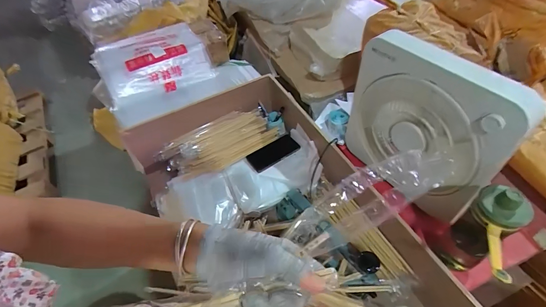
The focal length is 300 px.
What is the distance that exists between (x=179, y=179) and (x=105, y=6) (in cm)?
182.3

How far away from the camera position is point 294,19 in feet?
5.153

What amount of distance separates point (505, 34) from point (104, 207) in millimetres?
1064

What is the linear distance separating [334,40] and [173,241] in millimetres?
1377

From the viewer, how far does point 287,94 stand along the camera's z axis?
0.943m

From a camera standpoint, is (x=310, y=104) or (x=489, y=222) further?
(x=310, y=104)

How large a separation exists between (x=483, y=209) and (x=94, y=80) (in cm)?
238.0

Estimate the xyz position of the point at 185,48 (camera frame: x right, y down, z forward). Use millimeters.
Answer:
(-386, -464, 1307)

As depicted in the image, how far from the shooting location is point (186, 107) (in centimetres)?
93.9

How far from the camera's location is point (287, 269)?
0.270 m

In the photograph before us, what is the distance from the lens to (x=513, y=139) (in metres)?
0.462

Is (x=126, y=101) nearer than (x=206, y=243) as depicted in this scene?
No

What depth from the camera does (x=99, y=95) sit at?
3.993 ft

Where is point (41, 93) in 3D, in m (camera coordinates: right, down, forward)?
(-1.543, -0.403, 1.981)

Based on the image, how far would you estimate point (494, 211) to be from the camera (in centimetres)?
46.5

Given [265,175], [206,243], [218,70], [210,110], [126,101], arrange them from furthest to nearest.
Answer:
1. [218,70]
2. [126,101]
3. [210,110]
4. [265,175]
5. [206,243]

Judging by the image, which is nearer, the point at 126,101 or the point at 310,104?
the point at 126,101

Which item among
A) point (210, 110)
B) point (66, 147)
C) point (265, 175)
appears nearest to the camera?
point (265, 175)

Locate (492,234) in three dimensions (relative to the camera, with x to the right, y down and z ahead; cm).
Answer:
(33.7, 12.4, 45.5)

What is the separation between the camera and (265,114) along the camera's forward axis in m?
1.032

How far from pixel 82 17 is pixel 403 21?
2.252 meters

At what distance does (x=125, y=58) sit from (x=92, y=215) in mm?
1113

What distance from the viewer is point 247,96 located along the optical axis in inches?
38.78
